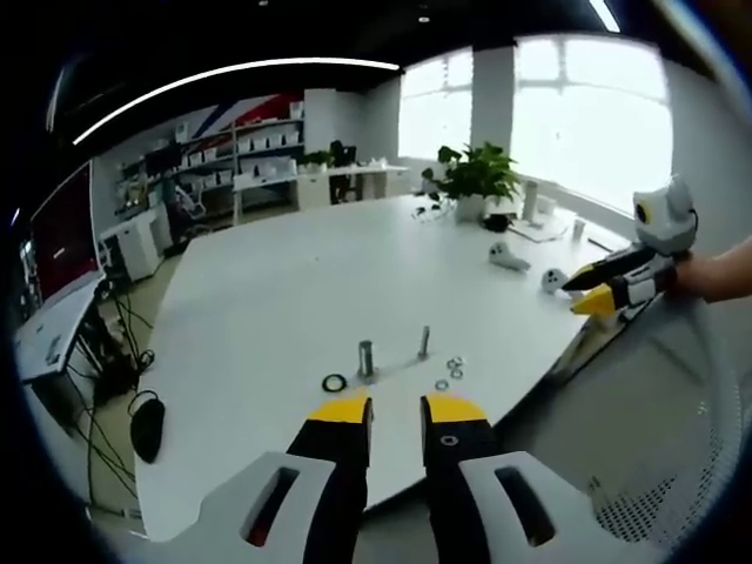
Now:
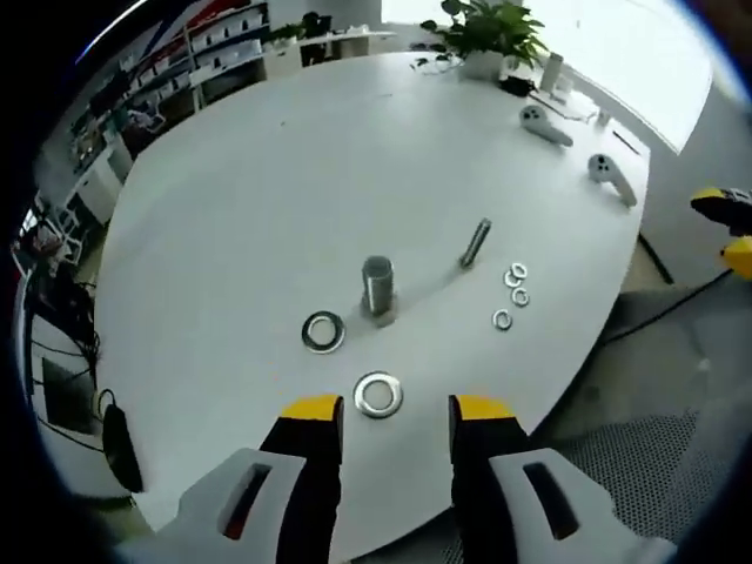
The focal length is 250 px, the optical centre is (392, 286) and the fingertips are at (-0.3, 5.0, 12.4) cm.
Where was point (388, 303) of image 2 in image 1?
[372, 368]
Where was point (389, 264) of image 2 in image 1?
[372, 343]
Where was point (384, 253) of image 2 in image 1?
[371, 339]
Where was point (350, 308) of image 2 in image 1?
[351, 374]
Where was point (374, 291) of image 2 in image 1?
[364, 359]
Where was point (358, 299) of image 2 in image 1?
[357, 370]
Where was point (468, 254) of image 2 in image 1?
[422, 348]
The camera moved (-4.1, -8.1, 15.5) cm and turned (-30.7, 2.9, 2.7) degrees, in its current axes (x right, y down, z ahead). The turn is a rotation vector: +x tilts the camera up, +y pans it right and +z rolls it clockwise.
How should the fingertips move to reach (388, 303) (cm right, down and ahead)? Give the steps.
Same point in image 1: (372, 368)
Lens distortion: too large to triangulate
Depth ~ 18.1 cm
Right of the camera = (x - centre x) * depth / focal length = (388 - 392) * 18.1 / 250 = -0.3 cm
Down from the camera = (y - centre y) * depth / focal length = (303 - 286) * 18.1 / 250 = 1.2 cm
From the fingertips = (right, down, depth) - fingertips = (-0.3, 1.2, 18.1) - (-0.3, 5.0, 12.4) = (0.0, -3.8, 5.7) cm
If I closed now, would that point be between the fingertips? no
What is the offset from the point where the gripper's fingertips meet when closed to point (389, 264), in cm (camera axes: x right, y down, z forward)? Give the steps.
Same point in image 1: (372, 343)
Lens distortion: small
With the camera's turn undone = (372, 343) rotated by (30.7, -2.9, -2.7) degrees = (358, 207)
Shift in y = 207 - 264 = -57 px
Pixels from centre = 207 - 286 = -79 px
Depth = (focal length * move down - pixels from centre * move ahead) / shift = (250 * (-8.1) - (-79) * 15.5) / (-57) = (-2025 - (-1224.5)) / (-57) = -800.5 / (-57) = 14.0 cm
Right of the camera = (x - centre x) * depth / focal length = (389 - 392) * 14.0 / 250 = -0.2 cm
Down from the camera = (y - centre y) * depth / focal length = (264 - 286) * 14.0 / 250 = -1.2 cm
From the fingertips = (right, down, depth) - fingertips = (-0.2, -1.2, 14.0) - (-0.3, 5.0, 12.4) = (0.1, -6.2, 1.6) cm
If I closed now, would that point be between the fingertips? no
